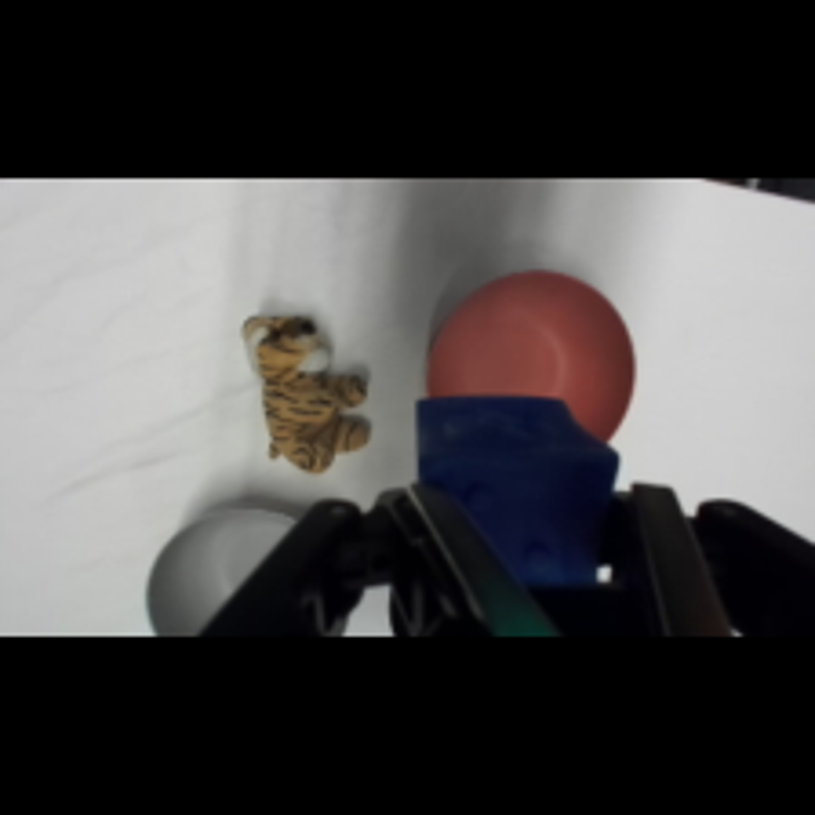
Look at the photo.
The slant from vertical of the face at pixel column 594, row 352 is 33°.
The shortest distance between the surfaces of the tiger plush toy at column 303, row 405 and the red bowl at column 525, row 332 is 5.7 cm.
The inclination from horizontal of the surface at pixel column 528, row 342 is 3°.
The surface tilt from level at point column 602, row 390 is 57°.
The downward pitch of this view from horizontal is 80°.
